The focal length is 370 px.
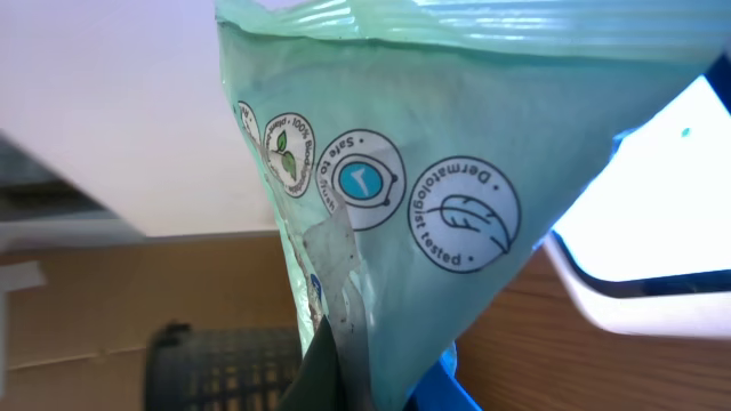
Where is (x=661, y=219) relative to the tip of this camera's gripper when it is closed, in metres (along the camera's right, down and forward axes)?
(0.095, -0.030, 0.021)

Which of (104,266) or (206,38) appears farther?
(104,266)

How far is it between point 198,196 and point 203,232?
293 millimetres

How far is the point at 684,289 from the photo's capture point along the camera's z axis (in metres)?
0.113

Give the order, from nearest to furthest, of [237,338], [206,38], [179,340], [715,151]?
[715,151] → [206,38] → [179,340] → [237,338]

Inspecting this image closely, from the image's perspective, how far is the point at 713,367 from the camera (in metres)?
0.161

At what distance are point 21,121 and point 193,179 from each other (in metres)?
0.193

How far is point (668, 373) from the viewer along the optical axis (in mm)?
176

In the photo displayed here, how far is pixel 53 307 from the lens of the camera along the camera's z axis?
2.352 ft

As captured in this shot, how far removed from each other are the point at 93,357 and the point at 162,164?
565 millimetres

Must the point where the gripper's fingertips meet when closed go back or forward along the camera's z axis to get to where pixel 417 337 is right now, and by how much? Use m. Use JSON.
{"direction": "back", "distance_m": 0.033}

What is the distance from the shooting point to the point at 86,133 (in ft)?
0.979

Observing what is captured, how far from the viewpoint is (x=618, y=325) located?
0.454 feet

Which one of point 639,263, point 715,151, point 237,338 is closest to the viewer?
point 715,151

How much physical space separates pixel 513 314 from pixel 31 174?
709 millimetres

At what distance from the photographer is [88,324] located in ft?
2.380

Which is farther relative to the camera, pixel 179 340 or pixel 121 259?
pixel 121 259

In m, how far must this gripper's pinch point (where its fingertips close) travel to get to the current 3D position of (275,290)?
0.795

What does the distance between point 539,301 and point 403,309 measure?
0.734 feet

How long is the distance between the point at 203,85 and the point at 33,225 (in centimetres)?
68.3

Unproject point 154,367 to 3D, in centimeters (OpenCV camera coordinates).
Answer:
(-22.9, 18.0, 40.6)

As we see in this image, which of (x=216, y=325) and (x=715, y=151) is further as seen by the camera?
(x=216, y=325)

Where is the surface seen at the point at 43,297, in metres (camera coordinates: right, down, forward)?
(-0.622, 0.183, 0.717)

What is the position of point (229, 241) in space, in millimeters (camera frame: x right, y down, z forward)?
(-303, 85, 843)

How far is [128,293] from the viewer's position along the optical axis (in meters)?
0.758

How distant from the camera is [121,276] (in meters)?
0.763

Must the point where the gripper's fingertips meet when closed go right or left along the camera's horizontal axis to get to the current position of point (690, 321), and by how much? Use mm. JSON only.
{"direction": "right", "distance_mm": 102}
